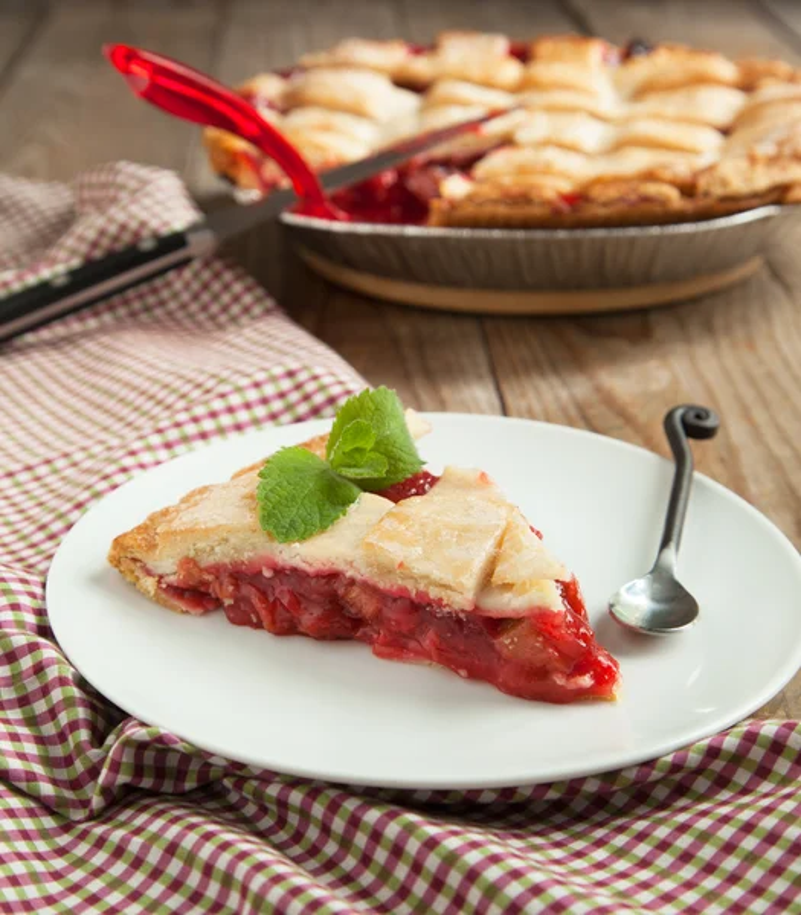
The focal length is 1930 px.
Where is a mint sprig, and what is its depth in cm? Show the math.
Position in the image: (342, 471)
Edge pixels: (261, 526), (405, 417)
Size in the image = √((405 - 261)² + (526 - 417)²) = 181 px
Actual size ≈ 4.4 cm
Depth = focal length · actual size / size in the image = 1930 · 4.4 / 181 = 46.9 cm
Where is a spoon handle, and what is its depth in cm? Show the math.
Position in the image: (684, 471)
Edge pixels: (667, 568), (693, 406)
Size in the image = √((693 - 667)² + (568 - 406)²) = 164 px
Actual size ≈ 4.4 cm
Depth = focal length · actual size / size in the image = 1930 · 4.4 / 164 = 51.8 cm
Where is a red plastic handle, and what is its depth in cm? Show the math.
Position in the image: (215, 112)
Edge pixels: (106, 44), (337, 212)
Size in the image = √((337 - 106)² + (212 - 44)²) = 286 px
Actual size ≈ 9.9 cm
Depth = focal length · actual size / size in the image = 1930 · 9.9 / 286 = 66.8 cm
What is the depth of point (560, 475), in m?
0.514
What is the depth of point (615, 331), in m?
0.666
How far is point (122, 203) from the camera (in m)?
0.684
